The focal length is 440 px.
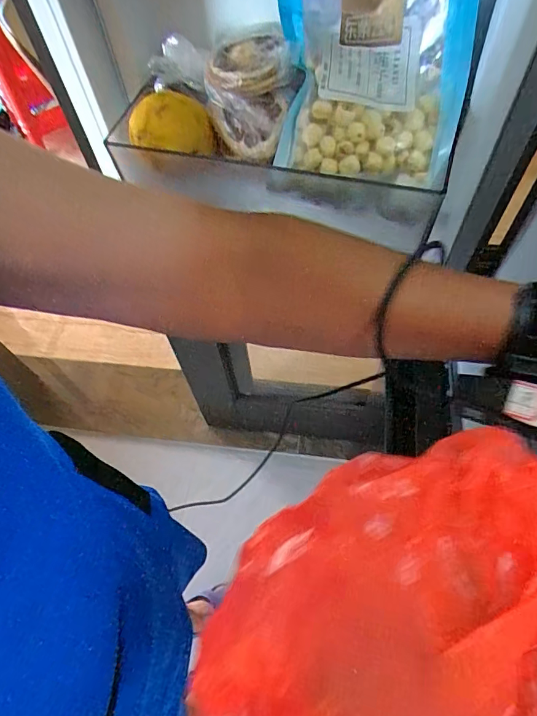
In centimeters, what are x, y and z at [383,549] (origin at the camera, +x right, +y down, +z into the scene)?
(4.2, 7.1, 16.1)

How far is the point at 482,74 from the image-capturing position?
0.32 metres

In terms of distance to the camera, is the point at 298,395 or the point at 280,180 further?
the point at 298,395

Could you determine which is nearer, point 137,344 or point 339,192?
point 339,192

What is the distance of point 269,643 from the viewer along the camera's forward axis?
0.566 ft

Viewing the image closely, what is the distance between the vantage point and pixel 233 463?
4.661 feet

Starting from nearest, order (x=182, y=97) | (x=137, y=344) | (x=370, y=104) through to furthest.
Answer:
(x=370, y=104)
(x=182, y=97)
(x=137, y=344)

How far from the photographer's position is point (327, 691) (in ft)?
0.53

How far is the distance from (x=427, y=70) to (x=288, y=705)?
0.40 metres

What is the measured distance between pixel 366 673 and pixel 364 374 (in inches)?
51.84

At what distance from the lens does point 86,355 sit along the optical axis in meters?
1.69

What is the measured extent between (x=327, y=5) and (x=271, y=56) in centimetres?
5.9

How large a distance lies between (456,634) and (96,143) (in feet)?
1.46

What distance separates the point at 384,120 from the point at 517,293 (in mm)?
155

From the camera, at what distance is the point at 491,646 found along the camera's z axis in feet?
0.49

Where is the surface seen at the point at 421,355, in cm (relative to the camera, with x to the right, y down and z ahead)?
(10.7, -0.2, 30.5)

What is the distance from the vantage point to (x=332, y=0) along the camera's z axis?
32.8 cm

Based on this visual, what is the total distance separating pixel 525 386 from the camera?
0.26 m

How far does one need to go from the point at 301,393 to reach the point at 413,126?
1.02 meters

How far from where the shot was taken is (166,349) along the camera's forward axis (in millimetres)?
1652

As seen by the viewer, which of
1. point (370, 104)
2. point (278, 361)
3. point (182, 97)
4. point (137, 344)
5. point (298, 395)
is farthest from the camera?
point (137, 344)

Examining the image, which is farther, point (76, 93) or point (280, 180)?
point (76, 93)

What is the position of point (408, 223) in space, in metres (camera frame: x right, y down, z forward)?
(0.104, -0.100, 0.326)
